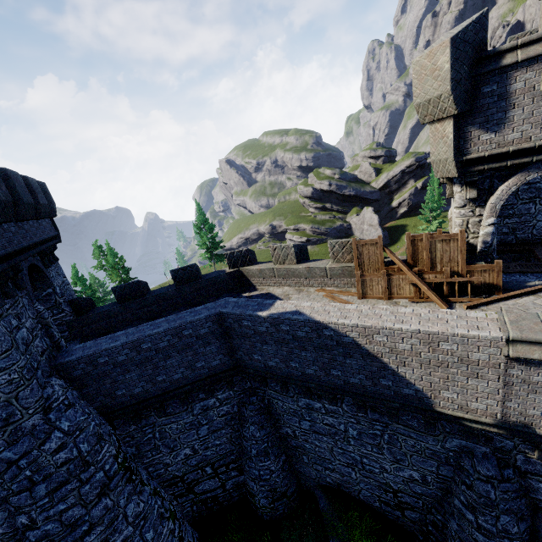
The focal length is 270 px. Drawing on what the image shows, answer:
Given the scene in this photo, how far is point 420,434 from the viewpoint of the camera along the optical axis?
27.9 feet

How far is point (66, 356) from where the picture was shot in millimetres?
9594

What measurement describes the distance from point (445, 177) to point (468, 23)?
3.85 m

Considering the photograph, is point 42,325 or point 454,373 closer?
point 454,373

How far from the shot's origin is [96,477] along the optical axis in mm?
8320

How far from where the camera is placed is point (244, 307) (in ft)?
32.4

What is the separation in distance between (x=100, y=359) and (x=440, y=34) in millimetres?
115753

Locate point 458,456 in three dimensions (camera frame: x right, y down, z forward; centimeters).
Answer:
(563, 556, 814)

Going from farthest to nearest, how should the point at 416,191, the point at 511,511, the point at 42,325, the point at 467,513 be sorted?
the point at 416,191, the point at 42,325, the point at 467,513, the point at 511,511

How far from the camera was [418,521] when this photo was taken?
33.3 feet

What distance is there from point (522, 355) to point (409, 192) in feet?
202

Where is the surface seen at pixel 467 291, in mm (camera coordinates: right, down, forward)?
(6613, 700, 9141)

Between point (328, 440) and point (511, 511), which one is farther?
point (328, 440)

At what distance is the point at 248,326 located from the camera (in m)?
9.74

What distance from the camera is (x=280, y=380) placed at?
1022 cm

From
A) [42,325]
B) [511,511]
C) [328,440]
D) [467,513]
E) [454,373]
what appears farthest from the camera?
[328,440]

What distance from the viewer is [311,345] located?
862 centimetres

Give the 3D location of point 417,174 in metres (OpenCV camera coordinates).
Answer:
(31.60, -20.98, 58.62)

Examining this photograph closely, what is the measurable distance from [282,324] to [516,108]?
8.81m

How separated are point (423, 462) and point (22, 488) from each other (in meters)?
11.9

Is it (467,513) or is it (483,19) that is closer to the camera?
(483,19)

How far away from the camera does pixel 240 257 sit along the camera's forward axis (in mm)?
14227

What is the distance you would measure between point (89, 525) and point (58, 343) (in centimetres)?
586
